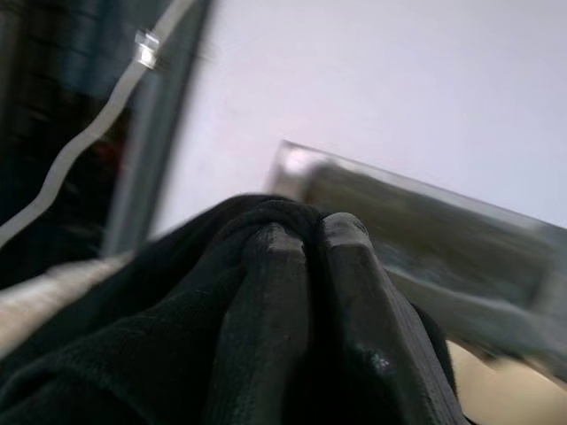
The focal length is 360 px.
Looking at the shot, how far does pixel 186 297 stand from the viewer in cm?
6.8

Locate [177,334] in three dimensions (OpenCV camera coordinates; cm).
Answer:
(-1.8, 2.2, 6.2)

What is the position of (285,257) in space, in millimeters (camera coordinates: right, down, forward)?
(0, 10, 73)

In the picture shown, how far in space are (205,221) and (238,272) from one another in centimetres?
5.4

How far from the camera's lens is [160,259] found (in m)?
0.120

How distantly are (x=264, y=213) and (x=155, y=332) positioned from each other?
44mm

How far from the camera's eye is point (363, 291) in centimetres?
6.3

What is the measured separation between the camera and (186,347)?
0.202ft

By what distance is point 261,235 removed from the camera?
85mm

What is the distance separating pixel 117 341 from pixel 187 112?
0.617 m

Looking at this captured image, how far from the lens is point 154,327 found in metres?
0.061

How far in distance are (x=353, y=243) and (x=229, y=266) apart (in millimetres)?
29

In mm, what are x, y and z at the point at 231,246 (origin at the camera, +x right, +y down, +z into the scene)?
(-13, 9, 88)

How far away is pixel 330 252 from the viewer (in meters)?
0.074

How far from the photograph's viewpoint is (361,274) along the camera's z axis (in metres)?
0.066

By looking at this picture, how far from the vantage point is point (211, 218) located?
125 millimetres
